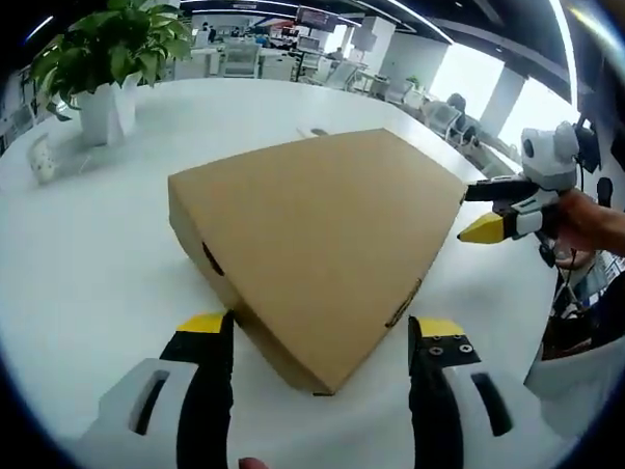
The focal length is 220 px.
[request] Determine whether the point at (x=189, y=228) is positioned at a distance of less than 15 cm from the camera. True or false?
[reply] true
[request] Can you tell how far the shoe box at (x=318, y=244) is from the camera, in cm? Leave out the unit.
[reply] 11
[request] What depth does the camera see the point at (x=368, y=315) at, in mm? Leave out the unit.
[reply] 92
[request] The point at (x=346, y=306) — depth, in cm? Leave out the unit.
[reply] 9
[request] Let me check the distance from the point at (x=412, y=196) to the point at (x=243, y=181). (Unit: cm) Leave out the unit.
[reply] 13
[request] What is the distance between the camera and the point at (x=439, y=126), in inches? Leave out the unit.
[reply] 100
